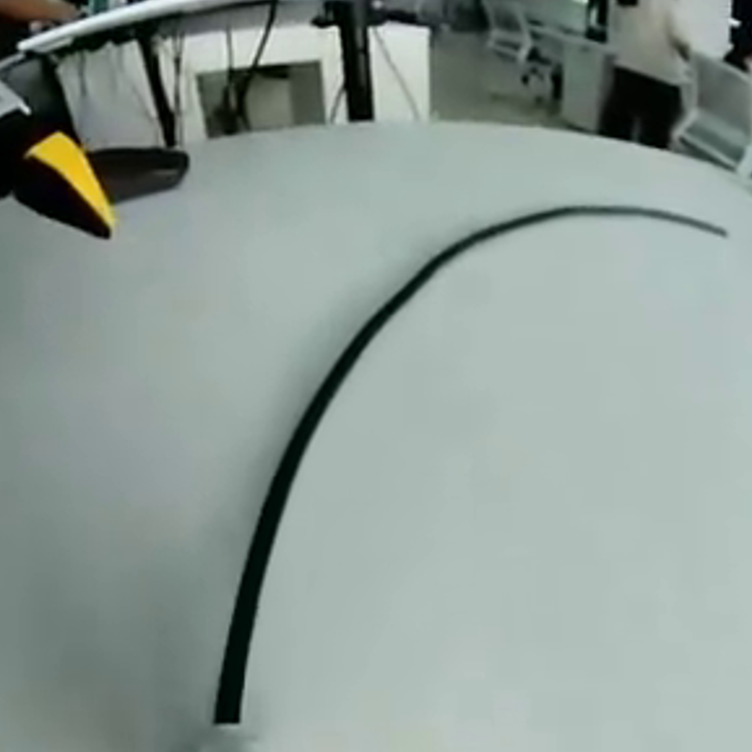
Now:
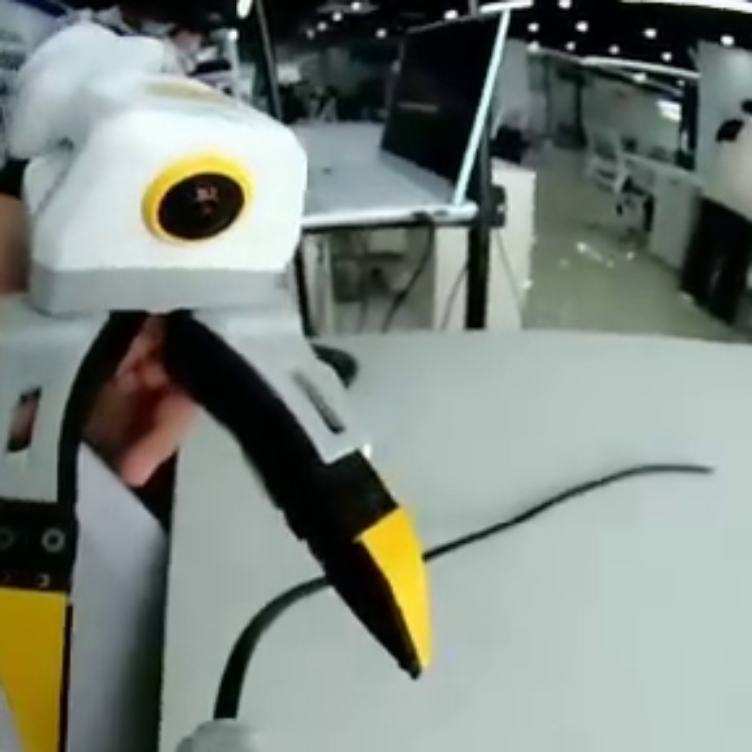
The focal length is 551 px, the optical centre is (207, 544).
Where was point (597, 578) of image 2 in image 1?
[585, 375]
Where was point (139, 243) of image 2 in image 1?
moved
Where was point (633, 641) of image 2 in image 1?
[666, 469]
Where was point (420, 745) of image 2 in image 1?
[303, 699]
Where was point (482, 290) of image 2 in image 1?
[365, 98]
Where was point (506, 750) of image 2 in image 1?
[483, 691]
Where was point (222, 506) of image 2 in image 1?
out of view
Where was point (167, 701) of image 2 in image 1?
out of view
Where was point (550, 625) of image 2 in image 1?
[527, 447]
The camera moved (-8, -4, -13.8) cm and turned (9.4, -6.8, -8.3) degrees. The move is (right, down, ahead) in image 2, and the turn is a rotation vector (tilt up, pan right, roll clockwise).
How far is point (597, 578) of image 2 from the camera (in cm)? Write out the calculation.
Same point in image 1: (585, 375)
Lens distortion: too large to triangulate
Estimated depth ≈ 30.9 cm
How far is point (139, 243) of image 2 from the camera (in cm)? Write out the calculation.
Same point in image 1: it moved, so can't triangulate
Estimated depth ≈ 12.1 cm
